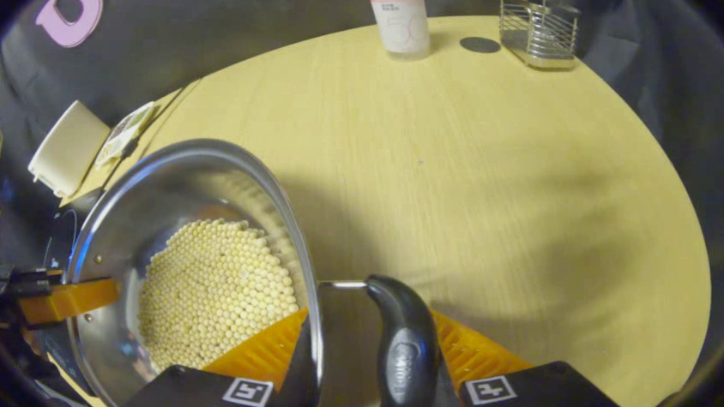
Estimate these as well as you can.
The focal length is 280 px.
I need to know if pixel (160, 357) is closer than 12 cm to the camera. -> No.
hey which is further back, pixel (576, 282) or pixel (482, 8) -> pixel (482, 8)
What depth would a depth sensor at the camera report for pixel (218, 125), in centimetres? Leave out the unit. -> 32.5
